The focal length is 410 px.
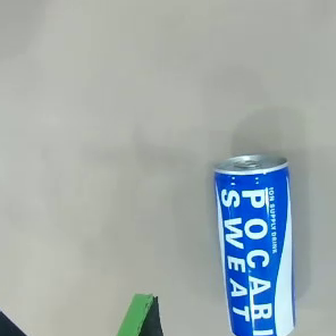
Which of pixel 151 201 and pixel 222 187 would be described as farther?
pixel 151 201

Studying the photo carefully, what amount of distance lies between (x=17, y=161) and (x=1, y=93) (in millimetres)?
65

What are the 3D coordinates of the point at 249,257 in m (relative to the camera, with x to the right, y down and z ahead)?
(0.052, 0.058, 0.262)

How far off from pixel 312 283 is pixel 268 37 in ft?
0.629

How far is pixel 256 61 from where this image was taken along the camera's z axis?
28.2 cm

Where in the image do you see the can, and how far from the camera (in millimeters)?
[256, 250], 259 millimeters

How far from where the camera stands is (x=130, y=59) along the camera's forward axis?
0.314m

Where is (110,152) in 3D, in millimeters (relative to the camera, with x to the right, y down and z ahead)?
(-47, -13, 338)

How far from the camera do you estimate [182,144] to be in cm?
31.5

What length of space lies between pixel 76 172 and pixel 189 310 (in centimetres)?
15.4

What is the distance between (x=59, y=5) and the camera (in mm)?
326

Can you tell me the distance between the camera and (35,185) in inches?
14.70

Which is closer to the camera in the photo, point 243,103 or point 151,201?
point 243,103

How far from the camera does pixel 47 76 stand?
0.344 metres

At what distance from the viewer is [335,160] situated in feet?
0.909

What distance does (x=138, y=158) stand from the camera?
330 millimetres
